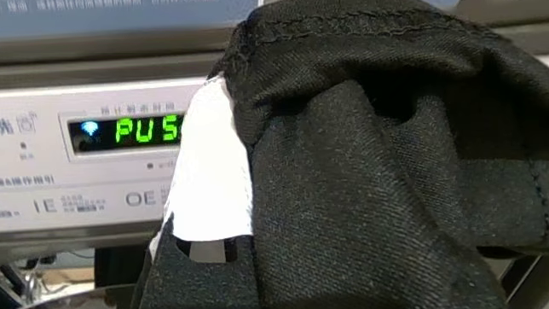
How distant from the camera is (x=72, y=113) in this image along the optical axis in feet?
0.853

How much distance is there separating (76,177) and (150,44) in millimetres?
96

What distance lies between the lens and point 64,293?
1.289ft

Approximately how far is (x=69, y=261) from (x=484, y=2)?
28.9 cm

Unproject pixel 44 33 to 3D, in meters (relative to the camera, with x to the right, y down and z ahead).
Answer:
(-0.099, -0.052, 0.224)

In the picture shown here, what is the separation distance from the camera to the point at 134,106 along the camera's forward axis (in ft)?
0.871

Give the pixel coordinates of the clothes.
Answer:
(401, 161)

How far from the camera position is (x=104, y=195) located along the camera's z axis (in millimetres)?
306

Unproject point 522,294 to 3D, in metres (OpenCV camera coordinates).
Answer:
(0.234, 0.133, 0.574)

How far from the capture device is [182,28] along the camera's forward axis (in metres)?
0.238

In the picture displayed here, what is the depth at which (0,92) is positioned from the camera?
0.797 ft

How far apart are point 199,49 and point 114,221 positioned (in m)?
0.131

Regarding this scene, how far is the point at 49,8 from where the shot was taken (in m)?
0.216

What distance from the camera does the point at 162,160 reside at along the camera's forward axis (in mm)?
296
